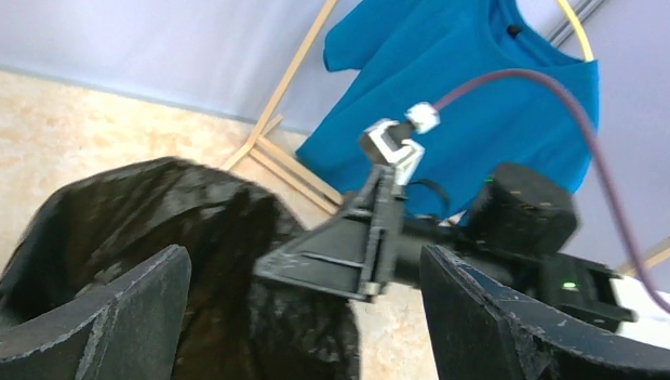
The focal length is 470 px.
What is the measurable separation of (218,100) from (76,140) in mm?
291

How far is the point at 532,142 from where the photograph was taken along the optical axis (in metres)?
0.587

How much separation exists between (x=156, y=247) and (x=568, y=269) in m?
0.321

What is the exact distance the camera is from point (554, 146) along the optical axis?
569 mm

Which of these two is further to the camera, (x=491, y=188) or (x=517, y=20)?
(x=517, y=20)

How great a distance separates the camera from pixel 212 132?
831 mm

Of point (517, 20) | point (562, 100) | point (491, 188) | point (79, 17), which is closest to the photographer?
point (491, 188)

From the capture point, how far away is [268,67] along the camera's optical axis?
2.837 feet

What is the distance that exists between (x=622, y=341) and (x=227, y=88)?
859mm

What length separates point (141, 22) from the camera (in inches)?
28.25

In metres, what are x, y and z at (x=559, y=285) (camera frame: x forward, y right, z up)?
(0.367, 0.170, -0.073)

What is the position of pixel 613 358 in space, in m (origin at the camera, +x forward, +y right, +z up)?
(0.064, 0.037, -0.022)

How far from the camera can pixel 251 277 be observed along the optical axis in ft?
1.165

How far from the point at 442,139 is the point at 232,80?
0.414 m

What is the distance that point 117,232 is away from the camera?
30.9 cm

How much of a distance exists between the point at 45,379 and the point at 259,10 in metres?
0.783

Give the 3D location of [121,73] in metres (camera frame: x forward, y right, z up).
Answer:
(0.771, -0.365, 0.199)

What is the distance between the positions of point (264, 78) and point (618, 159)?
67.8cm

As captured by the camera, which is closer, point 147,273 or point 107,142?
point 147,273

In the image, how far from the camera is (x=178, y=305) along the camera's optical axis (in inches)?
5.24

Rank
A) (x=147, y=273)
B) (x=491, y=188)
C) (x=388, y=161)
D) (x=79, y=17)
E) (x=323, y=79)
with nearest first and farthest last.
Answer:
(x=147, y=273), (x=491, y=188), (x=388, y=161), (x=79, y=17), (x=323, y=79)

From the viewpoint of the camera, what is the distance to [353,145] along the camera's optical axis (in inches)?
30.68
